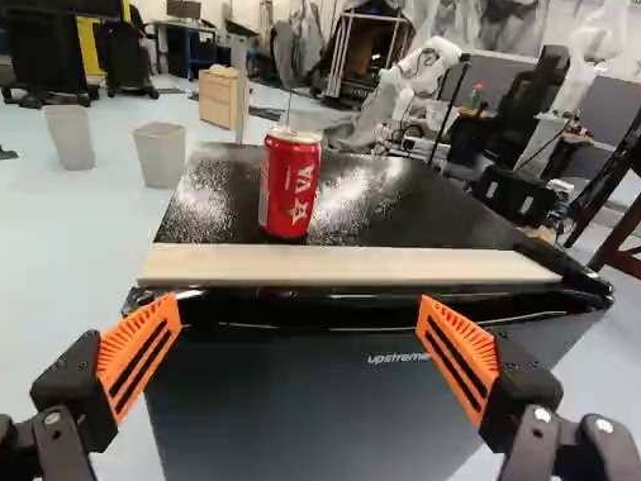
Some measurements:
The fridge door at (290, 422) — depth (millimeters)? Roughly 326 mm
Tell me how far into the scene the spot at pixel (598, 431) sits, measured from the camera. In millimeters, please. Roughly 103 mm
Camera-to-pale wooden strip at (354, 263) range (millimeters)? Roughly 308 mm
Work out how far the red can at (290, 181) is from the camera's viewpoint. In millimeters, please. Roughly 299 mm
How far is the pale wooden strip at (354, 263) located from the red can at (290, 181) (millimeters)? Roughly 104 mm
